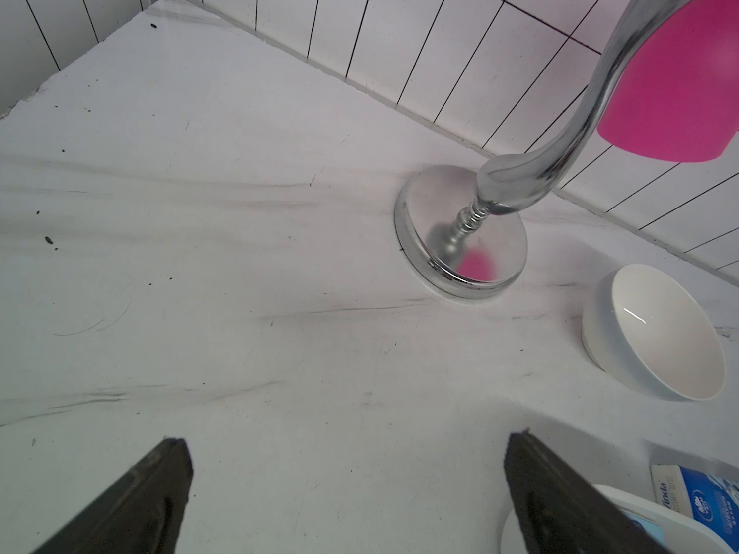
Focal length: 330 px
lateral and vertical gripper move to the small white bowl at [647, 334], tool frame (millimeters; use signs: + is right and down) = 331, 136
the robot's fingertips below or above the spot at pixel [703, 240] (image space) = below
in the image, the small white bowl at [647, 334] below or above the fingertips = above
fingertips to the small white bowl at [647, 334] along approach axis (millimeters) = 217
